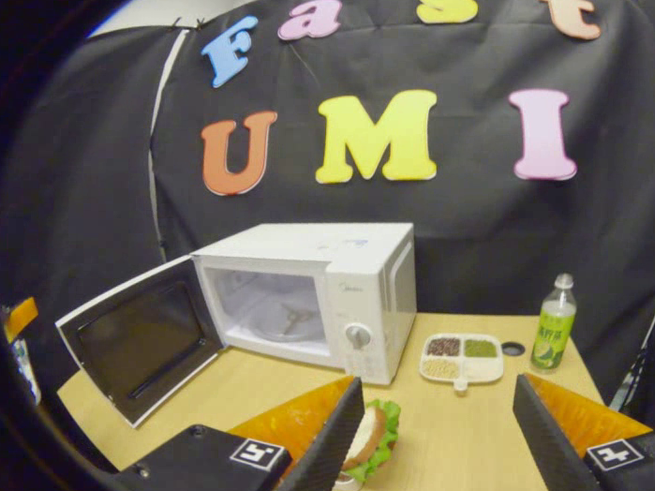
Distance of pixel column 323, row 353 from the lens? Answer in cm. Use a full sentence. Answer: From the viewpoint of this photo, pixel column 323, row 353 is 55.4 centimeters away.
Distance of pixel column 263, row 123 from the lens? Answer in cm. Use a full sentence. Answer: From the viewpoint of this photo, pixel column 263, row 123 is 88.4 centimeters away.
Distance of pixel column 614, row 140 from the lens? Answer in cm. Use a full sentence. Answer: From the viewpoint of this photo, pixel column 614, row 140 is 44.6 centimeters away.
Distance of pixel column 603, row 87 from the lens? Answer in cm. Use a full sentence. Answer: From the viewpoint of this photo, pixel column 603, row 87 is 41.6 centimeters away.
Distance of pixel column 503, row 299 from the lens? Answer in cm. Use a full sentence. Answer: From the viewpoint of this photo, pixel column 503, row 299 is 69.9 centimeters away.
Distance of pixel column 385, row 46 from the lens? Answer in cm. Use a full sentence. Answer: From the viewpoint of this photo, pixel column 385, row 46 is 70.4 centimeters away.
